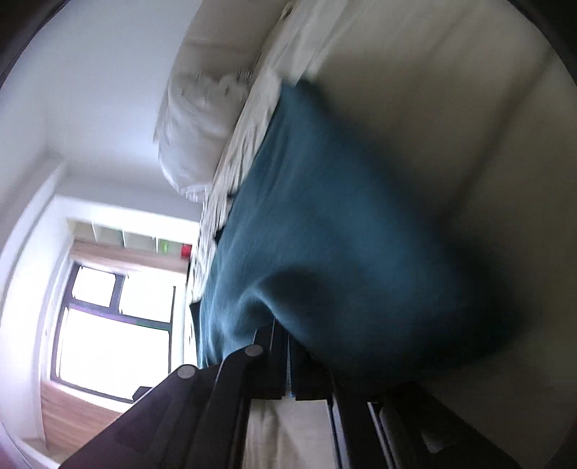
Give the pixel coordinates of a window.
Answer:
(108, 324)

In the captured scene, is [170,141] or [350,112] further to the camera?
[170,141]

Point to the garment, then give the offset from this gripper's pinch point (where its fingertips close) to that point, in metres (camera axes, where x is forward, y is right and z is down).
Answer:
[324,235], offset (-0.019, 0.016, -0.044)

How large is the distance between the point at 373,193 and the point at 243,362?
0.086 m

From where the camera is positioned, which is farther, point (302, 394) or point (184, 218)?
point (184, 218)

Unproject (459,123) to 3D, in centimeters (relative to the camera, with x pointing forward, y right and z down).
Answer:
(4.9, 5.8, -4.3)

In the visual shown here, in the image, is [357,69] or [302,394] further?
[357,69]

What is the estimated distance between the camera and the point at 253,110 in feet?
1.728

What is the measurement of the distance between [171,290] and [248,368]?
281.7 centimetres

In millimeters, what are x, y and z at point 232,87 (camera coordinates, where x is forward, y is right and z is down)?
(960, -317, -912)

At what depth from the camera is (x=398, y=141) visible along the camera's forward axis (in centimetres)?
8.4

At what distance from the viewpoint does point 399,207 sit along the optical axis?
80 mm

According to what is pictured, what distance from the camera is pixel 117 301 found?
197.4 cm

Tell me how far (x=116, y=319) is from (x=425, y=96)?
2832 mm

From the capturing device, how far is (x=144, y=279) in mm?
2317

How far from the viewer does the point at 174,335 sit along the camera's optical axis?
2.120 m

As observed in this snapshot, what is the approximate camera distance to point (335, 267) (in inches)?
3.96

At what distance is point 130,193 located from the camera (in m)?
1.847

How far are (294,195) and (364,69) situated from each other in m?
0.101
